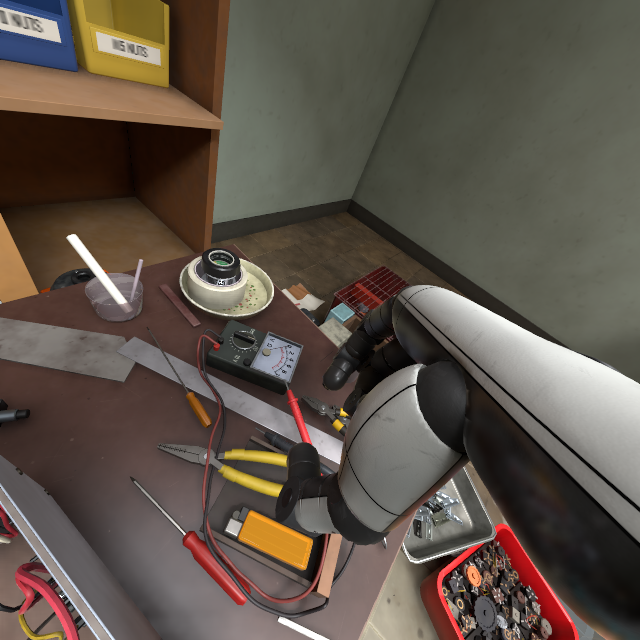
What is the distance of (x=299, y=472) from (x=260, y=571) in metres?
0.148

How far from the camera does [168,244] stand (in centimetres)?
82.1

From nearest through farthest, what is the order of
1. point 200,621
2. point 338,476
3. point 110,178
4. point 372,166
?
point 338,476
point 200,621
point 110,178
point 372,166

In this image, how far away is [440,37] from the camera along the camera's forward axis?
1444 millimetres

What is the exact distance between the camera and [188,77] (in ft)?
1.879

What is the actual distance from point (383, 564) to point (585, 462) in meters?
0.300

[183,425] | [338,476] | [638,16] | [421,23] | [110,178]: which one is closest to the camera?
[338,476]

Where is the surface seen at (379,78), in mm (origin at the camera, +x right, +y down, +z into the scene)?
(315, -1278, 1468)

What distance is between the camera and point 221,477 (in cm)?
27.6

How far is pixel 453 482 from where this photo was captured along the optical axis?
0.797 m

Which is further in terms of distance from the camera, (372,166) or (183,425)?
(372,166)

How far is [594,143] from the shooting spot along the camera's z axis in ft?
4.174

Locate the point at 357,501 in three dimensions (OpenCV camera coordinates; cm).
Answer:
(1.5, 7.3, 11.1)

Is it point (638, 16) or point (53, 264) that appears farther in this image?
point (638, 16)

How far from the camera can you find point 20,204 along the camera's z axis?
0.726 meters

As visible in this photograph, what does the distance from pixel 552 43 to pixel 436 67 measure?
503mm

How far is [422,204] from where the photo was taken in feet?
5.958

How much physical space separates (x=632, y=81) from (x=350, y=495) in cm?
195.3

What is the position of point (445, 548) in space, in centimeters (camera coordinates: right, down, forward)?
(28.8, 52.4, 63.6)

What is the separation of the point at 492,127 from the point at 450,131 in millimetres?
210

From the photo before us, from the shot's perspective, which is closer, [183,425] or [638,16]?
[183,425]

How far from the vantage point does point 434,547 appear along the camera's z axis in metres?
0.652

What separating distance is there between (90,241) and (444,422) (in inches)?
36.88
